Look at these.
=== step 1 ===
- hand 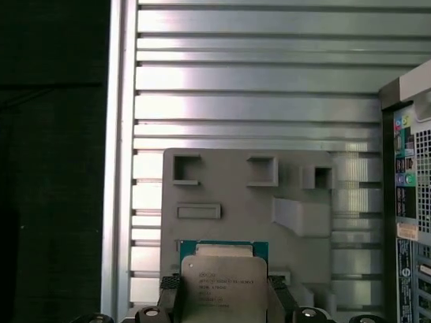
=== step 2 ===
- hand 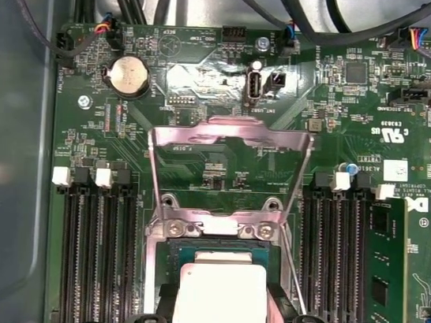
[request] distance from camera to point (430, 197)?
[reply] ~0.172 meters
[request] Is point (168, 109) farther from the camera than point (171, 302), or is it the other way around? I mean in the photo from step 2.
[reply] Point (168, 109)
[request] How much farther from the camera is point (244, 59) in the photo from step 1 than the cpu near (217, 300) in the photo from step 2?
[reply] 0.279 meters
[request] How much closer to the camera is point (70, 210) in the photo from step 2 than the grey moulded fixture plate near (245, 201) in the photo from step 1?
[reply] 0.244 meters
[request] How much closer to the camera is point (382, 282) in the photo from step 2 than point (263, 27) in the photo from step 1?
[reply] 0.279 meters
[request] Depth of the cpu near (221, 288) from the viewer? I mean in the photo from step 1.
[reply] ~0.151 meters
